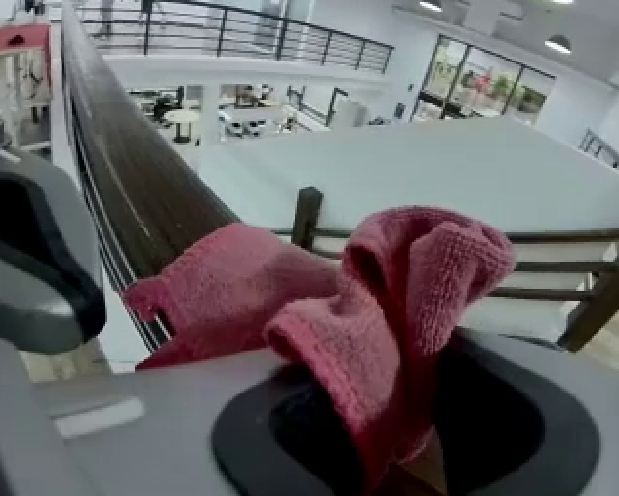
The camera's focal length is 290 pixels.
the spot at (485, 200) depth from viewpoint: 4.2 ft.
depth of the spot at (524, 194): 3.7 ft.
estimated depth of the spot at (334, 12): 16.0 ft.
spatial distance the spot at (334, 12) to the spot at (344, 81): 5.1 ft.
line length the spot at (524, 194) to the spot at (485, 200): 0.7 ft.
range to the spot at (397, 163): 5.2 ft.
